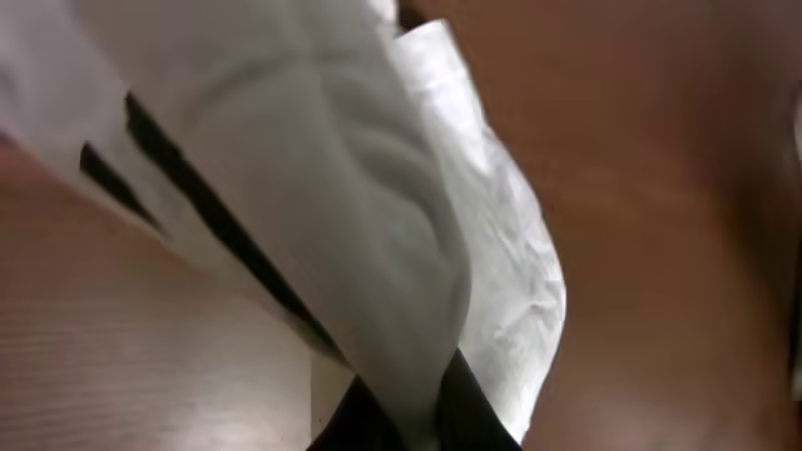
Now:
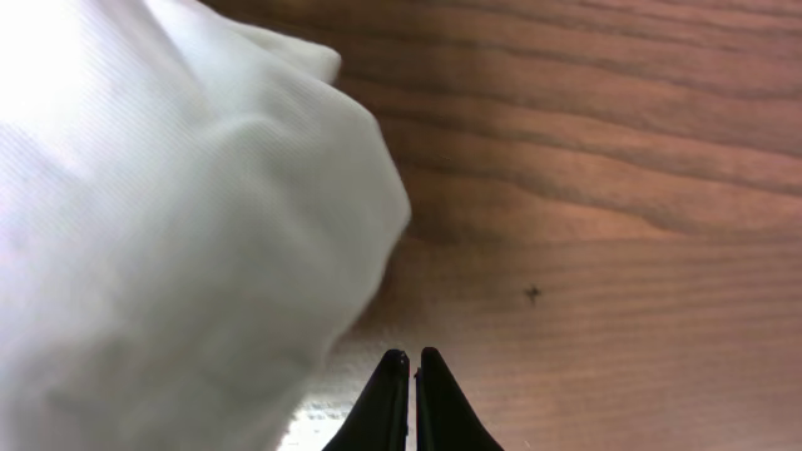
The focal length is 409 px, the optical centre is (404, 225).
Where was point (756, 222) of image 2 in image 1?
[595, 209]
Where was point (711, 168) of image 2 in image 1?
[574, 178]
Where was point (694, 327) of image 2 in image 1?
[562, 267]
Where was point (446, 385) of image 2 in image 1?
on the gripper
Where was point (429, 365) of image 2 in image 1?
on the gripper
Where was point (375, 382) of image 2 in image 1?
on the gripper
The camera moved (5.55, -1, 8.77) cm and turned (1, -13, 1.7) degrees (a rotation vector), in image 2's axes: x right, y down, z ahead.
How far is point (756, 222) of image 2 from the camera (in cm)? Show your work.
In image 1: (595, 209)
Lens distortion: small
With the camera's turn undone = (595, 209) rotated by (-1, 13, -1.7) degrees = (723, 206)
Shift in x = 723 - 756 = -33 px
Pixels from centre = 723 - 404 = 319 px
Depth = (focal length · move right - pixels from centre · move ahead) / shift = (409 · 5.55 - 319 · 8.77) / (-33) = (2269.95 - 2797.63) / (-33) = -527.68 / (-33) = 16.0 cm
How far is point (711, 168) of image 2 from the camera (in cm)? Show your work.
In image 1: (574, 178)
Lens distortion: small
With the camera's turn undone = (574, 178) rotated by (-1, 13, -1.7) degrees = (694, 172)
Shift in x = 694 - 711 = -17 px
Pixels from centre = 694 - 404 = 290 px
Depth = (focal length · move right - pixels from centre · move ahead) / shift = (409 · 5.55 - 290 · 8.77) / (-17) = (2269.95 - 2543.3) / (-17) = -273.35 / (-17) = 16.1 cm
